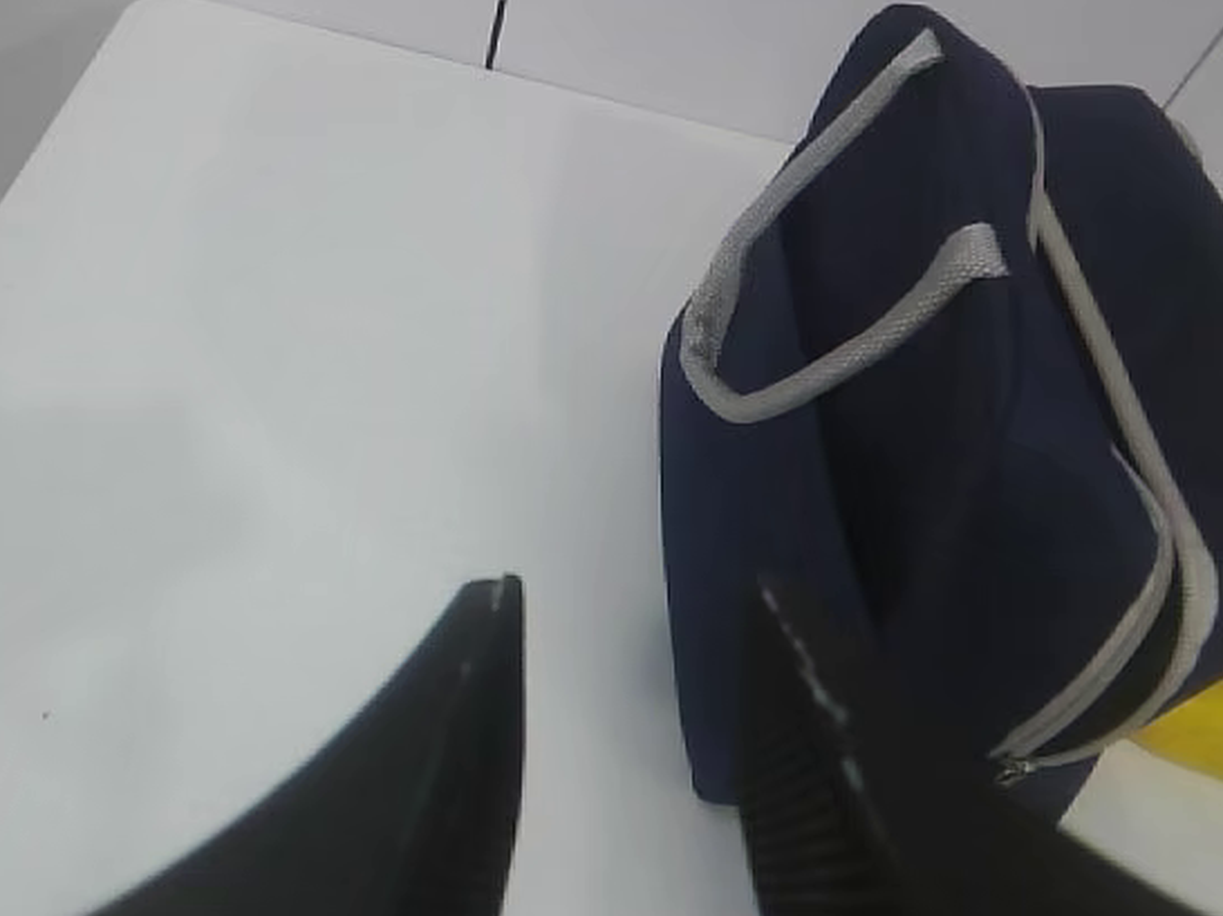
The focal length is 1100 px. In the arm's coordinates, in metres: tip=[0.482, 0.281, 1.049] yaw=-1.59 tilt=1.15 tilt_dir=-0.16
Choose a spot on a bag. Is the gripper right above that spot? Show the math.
Bag: at (995, 390)
Going straight down, the gripper lands: below the image
Gap right in the image ≈ 0.112 m
Gap up in the image ≈ 0.125 m
Image right, in the arm's axes = (cos(yaw), sin(yaw)) = (cos(-1.59), sin(-1.59)) = (-0.019, -1.000)
Image up, in the arm's axes = (-sin(yaw), cos(yaw)) = (1.000, -0.019)
Move = gap right × image right + gap up × image up = 0.112 × (-0.019, -1.000) + 0.125 × (1.000, -0.019) = (0.123, -0.114) m
Target = tip + move = (0.482, 0.281) + (0.123, -0.114) = (0.605, 0.167) m
Length of the move = √(0.123² + (-0.114)²) = 0.168 m
Lined up (within 0.02 m)? 0.168 ≥ 0.02, so no
